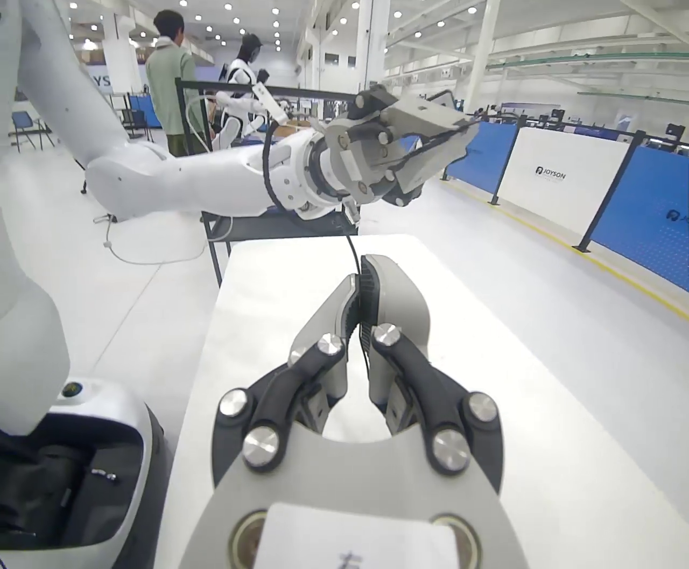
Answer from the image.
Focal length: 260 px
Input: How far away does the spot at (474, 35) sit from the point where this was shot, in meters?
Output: 4.947
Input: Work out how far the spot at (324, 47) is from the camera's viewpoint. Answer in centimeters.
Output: 564.0
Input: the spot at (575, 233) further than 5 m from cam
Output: Nope.
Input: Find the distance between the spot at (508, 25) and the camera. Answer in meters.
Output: 4.624
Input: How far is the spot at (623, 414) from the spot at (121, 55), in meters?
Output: 8.852
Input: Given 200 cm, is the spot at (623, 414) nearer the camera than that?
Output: Yep.
